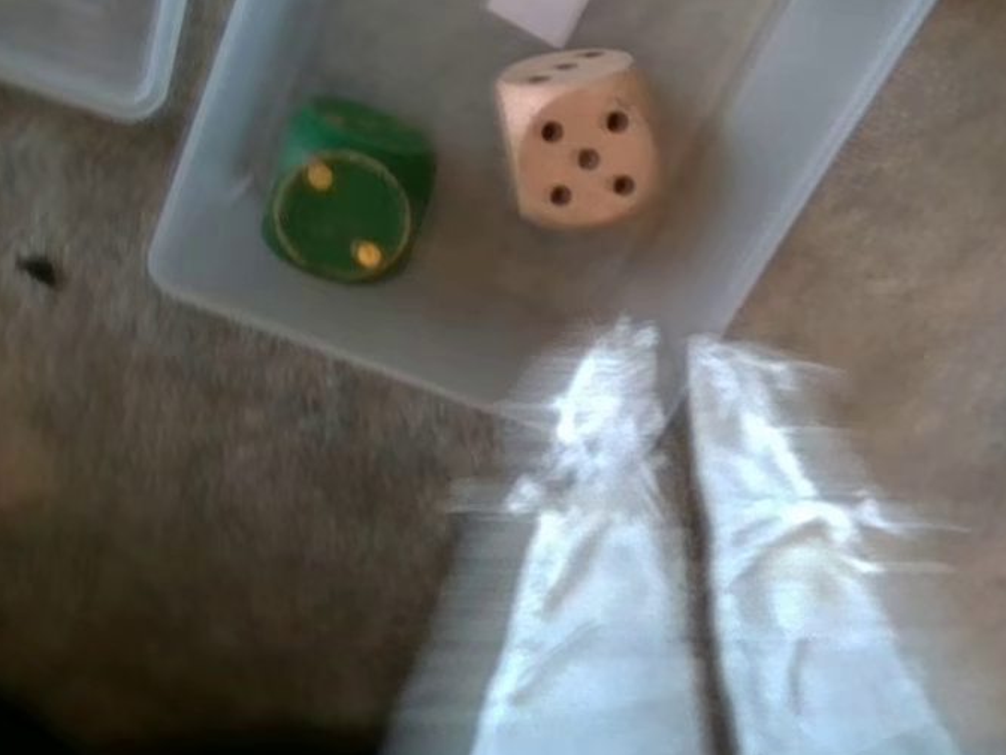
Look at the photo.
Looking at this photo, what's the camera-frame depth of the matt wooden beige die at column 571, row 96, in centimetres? 31.5 cm
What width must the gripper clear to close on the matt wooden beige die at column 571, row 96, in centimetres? 5.0 cm
